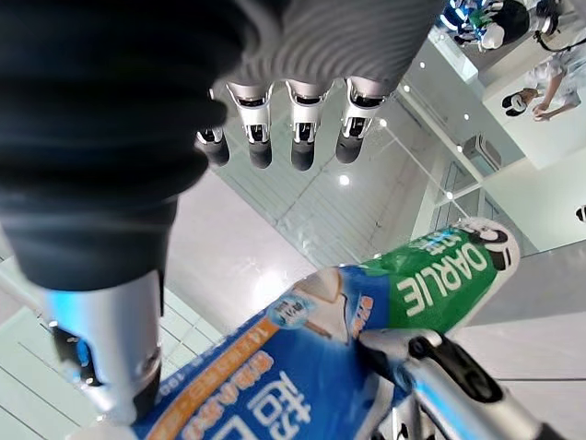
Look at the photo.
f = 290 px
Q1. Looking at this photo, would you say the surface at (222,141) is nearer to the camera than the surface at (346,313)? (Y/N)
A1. N

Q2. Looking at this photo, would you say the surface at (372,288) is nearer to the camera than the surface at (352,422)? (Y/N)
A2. N

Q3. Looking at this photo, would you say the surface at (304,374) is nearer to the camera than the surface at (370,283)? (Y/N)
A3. Y

